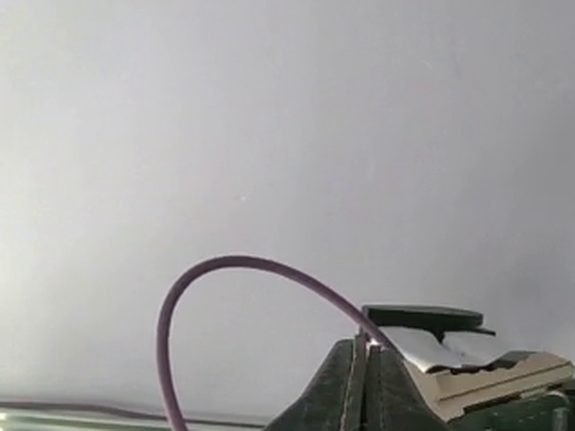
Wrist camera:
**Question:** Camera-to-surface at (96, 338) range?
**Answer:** 77.4 centimeters

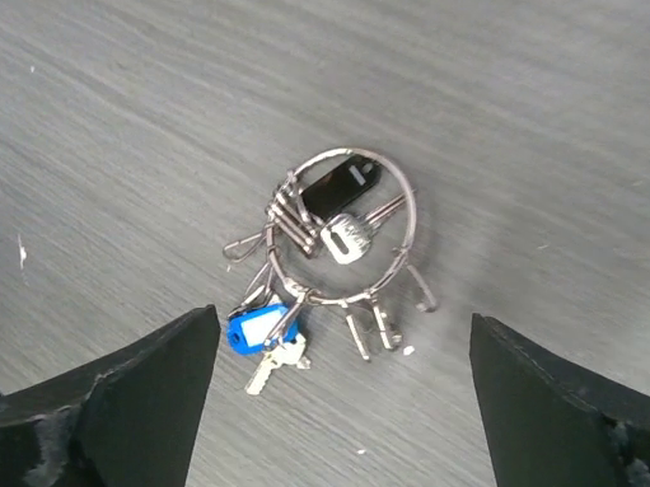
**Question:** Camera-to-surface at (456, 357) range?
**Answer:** 24.2 centimeters

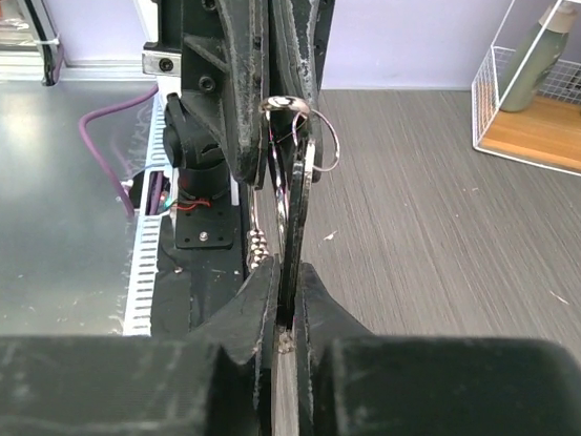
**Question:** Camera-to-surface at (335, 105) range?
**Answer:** 69.9 centimeters

